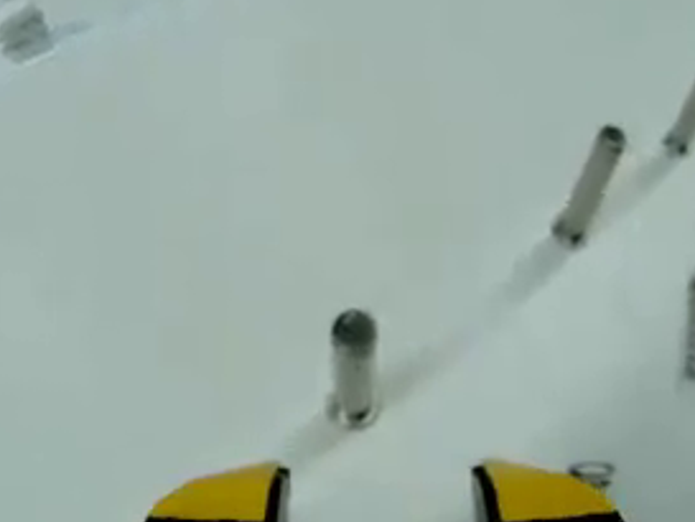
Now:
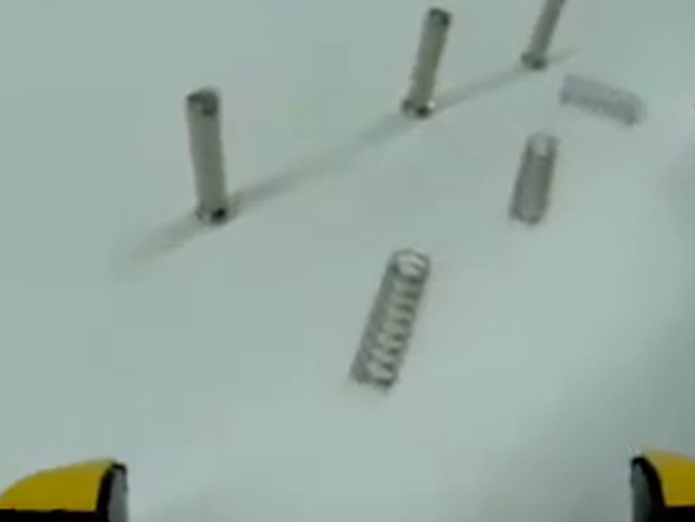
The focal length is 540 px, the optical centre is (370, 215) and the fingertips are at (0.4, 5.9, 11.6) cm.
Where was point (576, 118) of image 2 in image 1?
out of view
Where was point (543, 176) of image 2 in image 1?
out of view
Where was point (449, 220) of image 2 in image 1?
[622, 390]
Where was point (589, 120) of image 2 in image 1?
out of view
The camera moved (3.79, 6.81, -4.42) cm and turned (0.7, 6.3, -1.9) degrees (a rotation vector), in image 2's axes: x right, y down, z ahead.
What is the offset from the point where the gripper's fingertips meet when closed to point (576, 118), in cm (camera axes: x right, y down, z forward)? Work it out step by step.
Same point in image 1: out of view, so can't triangulate
Depth ≈ 30.1 cm
Right of the camera ≈ 12.2 cm
Down from the camera ≈ -5.8 cm
From the fingertips = (right, down, depth) − fingertips = (12.2, -5.8, 30.1) − (0.4, 5.9, 11.6) = (11.8, -11.7, 18.5) cm
Between the fingers? no
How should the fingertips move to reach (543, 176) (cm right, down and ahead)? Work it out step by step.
Same point in image 1: out of view, so can't triangulate
Depth ≈ 25.2 cm
Right of the camera ≈ 8.4 cm
Down from the camera ≈ -1.9 cm
From the fingertips = (right, down, depth) − fingertips = (8.4, -1.9, 25.2) − (0.4, 5.9, 11.6) = (8.0, -7.8, 13.6) cm
Between the fingers? no
